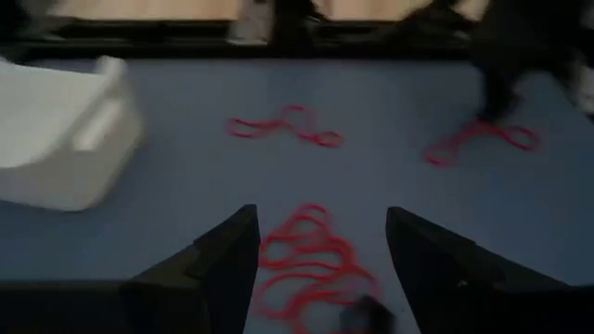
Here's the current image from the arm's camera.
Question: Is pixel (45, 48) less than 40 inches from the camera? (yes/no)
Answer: yes

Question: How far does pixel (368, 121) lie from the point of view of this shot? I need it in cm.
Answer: Somewhere near 35.0 centimetres.

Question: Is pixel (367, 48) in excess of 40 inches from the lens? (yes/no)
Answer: no

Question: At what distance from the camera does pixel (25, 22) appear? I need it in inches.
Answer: Somewhere near 17.0 inches.

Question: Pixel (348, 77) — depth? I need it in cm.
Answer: Close to 39.6 centimetres.

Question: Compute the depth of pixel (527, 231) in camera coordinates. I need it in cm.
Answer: Somewhere near 27.0 centimetres.

